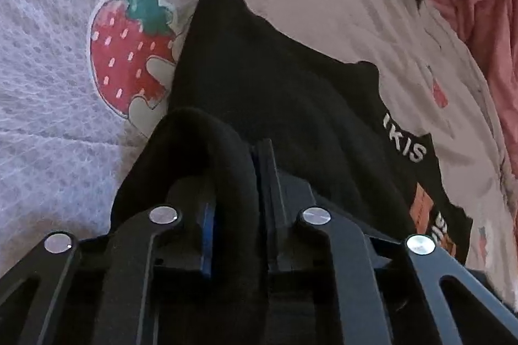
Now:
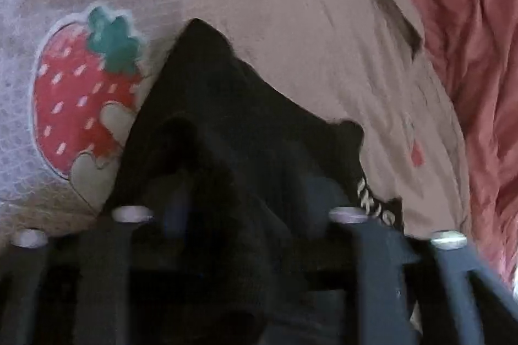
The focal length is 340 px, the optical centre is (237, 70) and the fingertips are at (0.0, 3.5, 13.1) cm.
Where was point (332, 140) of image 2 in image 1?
[353, 81]
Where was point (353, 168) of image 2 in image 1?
[376, 105]
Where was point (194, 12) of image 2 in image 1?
out of view
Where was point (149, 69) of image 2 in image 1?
[179, 30]
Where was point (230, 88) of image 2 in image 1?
[249, 39]
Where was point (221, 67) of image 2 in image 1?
[238, 22]
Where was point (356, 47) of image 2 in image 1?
[359, 1]
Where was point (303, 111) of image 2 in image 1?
[320, 54]
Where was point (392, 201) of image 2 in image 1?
[422, 136]
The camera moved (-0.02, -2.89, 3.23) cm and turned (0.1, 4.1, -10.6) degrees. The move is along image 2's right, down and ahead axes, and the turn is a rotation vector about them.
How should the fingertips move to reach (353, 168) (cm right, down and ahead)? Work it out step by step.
Match in image 1: (376, 105)
Lens distortion: too large to triangulate
Depth ≈ 24.2 cm
Right of the camera ≈ 8.9 cm
Down from the camera ≈ 7.5 cm
From the fingertips = (right, down, depth) − fingertips = (8.9, 7.5, 24.2) − (0.0, 3.5, 13.1) = (8.9, 4.0, 11.1) cm
Would the fingertips close on that exact spot? no
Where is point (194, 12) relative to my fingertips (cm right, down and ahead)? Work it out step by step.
Match in image 1: out of view, so can't triangulate
Depth ≈ 17.7 cm
Right of the camera = (x − centre x) × depth / focal length = (194 − 237) × 17.7 / 340 = -2.2 cm
Down from the camera = (y − centre y) × depth / focal length = (12 − 70) × 17.7 / 340 = -3.0 cm
From the fingertips = (right, down, depth) − fingertips = (-2.2, -3.0, 17.7) − (0.0, 3.5, 13.1) = (-2.2, -6.5, 4.6) cm
Would the fingertips close on that exact spot? no
